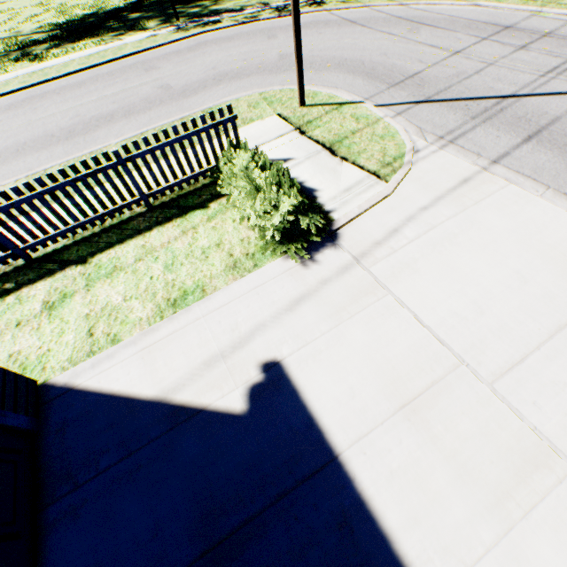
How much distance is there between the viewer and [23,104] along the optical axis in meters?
11.4

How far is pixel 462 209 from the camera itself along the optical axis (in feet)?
16.0

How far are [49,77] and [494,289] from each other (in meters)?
18.7

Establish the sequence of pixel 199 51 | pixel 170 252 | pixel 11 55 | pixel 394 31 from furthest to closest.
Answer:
1. pixel 11 55
2. pixel 199 51
3. pixel 394 31
4. pixel 170 252

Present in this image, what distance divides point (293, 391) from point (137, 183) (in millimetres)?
4992

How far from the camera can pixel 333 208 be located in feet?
17.2

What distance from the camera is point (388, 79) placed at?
841cm

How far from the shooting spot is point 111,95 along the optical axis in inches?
420

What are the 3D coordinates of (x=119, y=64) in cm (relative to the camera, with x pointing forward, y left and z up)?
(1304, 756, 1008)

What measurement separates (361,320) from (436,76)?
835cm

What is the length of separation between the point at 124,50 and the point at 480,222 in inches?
698

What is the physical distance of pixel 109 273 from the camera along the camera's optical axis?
5.13 meters

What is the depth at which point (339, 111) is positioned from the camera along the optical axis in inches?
292

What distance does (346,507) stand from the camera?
2.79m

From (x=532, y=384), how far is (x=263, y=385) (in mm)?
3100

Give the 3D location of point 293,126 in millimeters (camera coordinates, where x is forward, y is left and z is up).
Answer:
(7262, -261, 4028)

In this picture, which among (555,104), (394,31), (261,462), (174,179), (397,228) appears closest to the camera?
(261,462)

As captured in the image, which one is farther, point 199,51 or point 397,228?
point 199,51

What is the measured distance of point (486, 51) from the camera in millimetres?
8656

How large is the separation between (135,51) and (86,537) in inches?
710

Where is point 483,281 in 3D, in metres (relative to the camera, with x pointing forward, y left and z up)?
(4.02, -2.83, 0.03)

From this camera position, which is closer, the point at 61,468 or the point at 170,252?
the point at 61,468

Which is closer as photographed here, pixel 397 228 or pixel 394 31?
pixel 397 228
